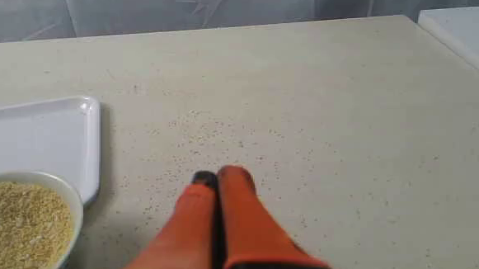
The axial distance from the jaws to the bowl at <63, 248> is 112 mm.
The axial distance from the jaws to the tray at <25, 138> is 299 mm.
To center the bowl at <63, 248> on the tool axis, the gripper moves 97 mm left and 113 mm down.
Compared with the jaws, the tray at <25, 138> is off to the left.
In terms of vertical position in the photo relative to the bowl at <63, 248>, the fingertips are further up.
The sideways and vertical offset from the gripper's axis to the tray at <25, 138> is 202 mm left and 128 mm down.
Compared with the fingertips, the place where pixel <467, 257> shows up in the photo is lower.
